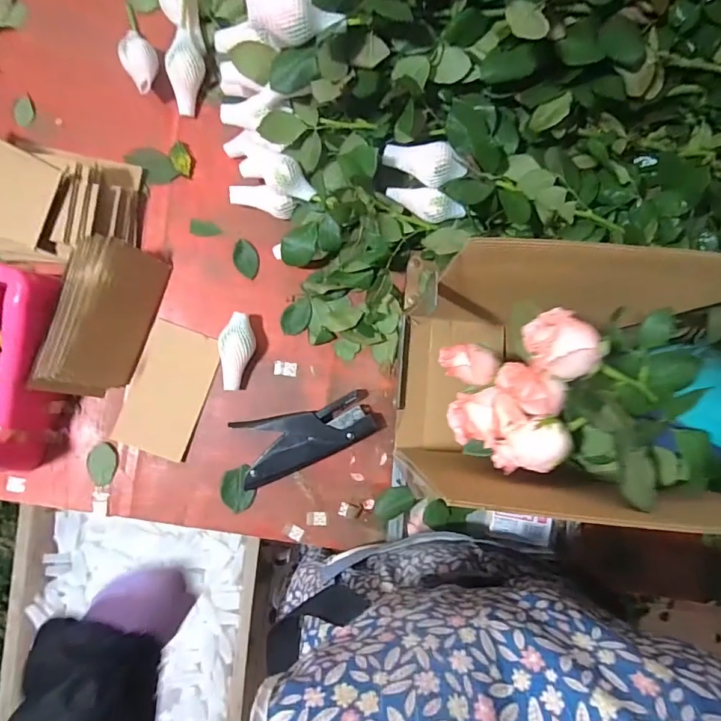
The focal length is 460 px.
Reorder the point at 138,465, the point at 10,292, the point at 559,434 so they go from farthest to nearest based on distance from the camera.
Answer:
the point at 138,465 → the point at 10,292 → the point at 559,434

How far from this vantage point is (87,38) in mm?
531

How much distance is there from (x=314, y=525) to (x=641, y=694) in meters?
0.347

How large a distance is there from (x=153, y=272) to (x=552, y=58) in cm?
42.7

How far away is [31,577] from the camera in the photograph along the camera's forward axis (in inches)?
35.43

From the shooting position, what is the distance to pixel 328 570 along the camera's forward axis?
17.77 inches

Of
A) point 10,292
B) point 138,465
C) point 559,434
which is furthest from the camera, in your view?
point 138,465

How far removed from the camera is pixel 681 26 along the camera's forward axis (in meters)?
0.410

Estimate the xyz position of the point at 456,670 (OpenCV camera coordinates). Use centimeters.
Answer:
(4.6, 14.9, 21.4)

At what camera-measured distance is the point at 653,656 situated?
225 mm

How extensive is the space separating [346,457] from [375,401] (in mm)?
70

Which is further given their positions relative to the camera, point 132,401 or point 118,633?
point 132,401

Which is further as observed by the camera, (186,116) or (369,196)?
(186,116)

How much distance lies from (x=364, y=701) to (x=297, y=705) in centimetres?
3.1

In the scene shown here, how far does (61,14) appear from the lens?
0.527 metres

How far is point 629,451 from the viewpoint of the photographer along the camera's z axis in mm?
291

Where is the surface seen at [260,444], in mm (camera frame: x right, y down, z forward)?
(-111, 94, 506)

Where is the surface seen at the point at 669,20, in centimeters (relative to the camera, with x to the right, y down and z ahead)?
(26.5, -29.0, 41.4)

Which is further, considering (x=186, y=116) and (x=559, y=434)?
(x=186, y=116)

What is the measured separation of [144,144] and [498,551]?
0.570m

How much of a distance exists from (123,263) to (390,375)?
296 millimetres

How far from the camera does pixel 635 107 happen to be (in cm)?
44.7

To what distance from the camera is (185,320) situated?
1.656ft
